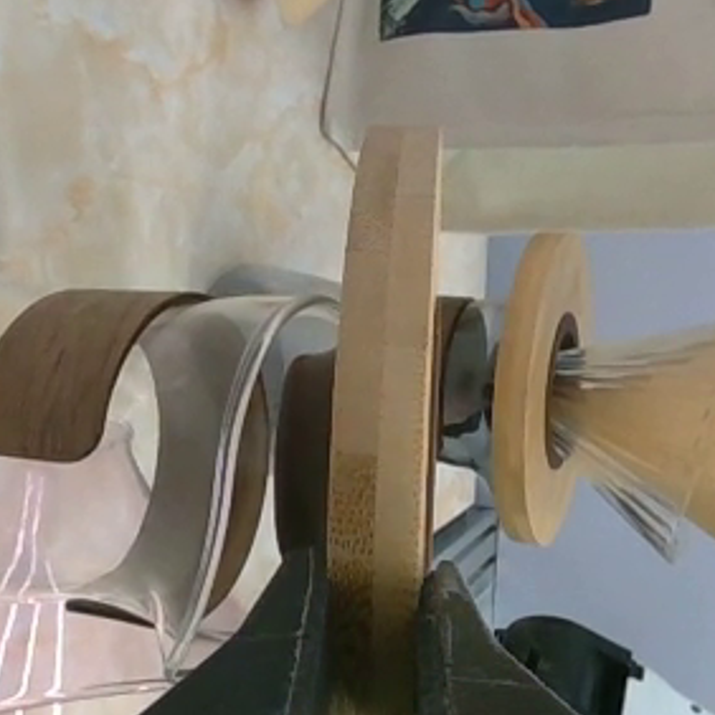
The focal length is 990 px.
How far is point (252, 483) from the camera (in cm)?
18.0
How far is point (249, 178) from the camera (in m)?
0.430
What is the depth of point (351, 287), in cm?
13.2
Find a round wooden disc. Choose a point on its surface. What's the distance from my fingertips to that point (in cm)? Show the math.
Where the fingertips would meet: at (371, 585), depth ≈ 14.9 cm
Round wooden disc: at (551, 277), depth ≈ 35.0 cm
Ahead = object depth − fingertip depth = 35.0 − 14.9 = 20.1 cm
Right of the fingertips ≈ 6.5 cm
Down from the fingertips ≈ -8.3 cm
Total distance = √(ahead² + right² + down²) = √(20.1² + 6.5² + (-8.3)²) = 22.7 cm
